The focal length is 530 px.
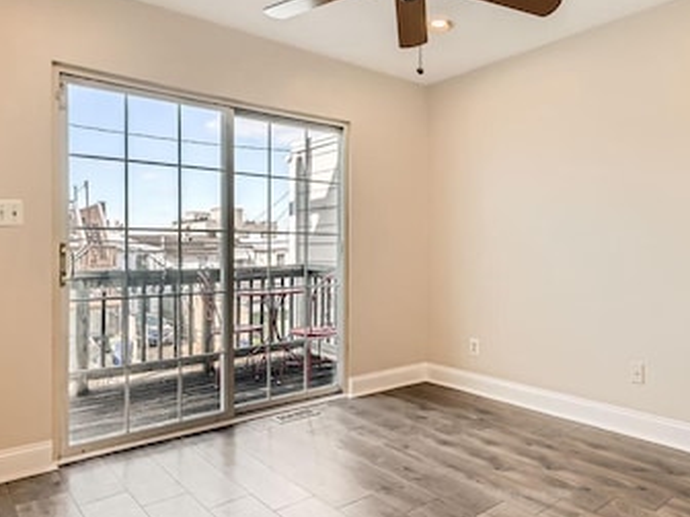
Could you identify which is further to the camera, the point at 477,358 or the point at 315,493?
the point at 477,358

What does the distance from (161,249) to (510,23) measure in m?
2.50

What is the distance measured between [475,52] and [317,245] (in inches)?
70.7

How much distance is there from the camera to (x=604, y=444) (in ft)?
9.26

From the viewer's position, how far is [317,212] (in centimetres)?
396

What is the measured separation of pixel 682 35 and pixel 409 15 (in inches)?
64.9

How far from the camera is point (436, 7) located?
2931 millimetres

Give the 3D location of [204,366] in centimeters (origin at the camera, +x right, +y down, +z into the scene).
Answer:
(-85, 67, 345)

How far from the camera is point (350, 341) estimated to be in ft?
12.9

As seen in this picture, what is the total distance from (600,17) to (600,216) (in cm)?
119

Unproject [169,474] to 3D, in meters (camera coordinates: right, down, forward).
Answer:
(-0.83, 1.05, 2.72)

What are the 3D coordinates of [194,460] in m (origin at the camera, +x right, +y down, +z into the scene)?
(-0.75, 1.05, 2.89)

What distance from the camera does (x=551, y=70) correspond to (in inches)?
132

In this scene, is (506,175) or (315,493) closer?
(315,493)

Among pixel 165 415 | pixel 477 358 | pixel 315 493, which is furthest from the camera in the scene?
pixel 477 358

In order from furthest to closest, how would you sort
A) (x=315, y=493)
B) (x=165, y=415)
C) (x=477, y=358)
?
(x=477, y=358) → (x=165, y=415) → (x=315, y=493)

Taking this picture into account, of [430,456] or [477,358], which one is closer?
[430,456]

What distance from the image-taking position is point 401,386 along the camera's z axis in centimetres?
418

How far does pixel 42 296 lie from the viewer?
2852 millimetres

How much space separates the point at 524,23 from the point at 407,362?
2643 mm

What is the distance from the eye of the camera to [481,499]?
2.29 meters

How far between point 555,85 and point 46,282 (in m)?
3.20

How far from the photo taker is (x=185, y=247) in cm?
335
